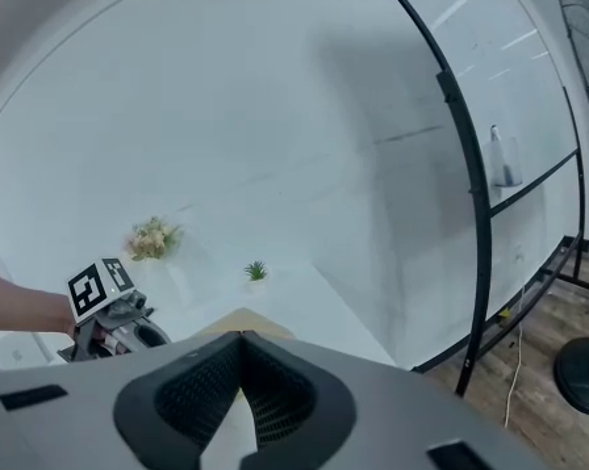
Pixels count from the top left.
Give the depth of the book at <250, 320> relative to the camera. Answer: Close to 34.2 cm.
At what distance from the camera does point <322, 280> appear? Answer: 54.0 cm, roughly.
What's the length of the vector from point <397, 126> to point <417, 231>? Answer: About 38.1 cm, straight-line.
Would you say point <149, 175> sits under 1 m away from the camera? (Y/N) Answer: Y.
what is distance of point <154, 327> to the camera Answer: That's 23.6 cm.
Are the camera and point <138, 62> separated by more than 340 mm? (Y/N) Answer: Y.
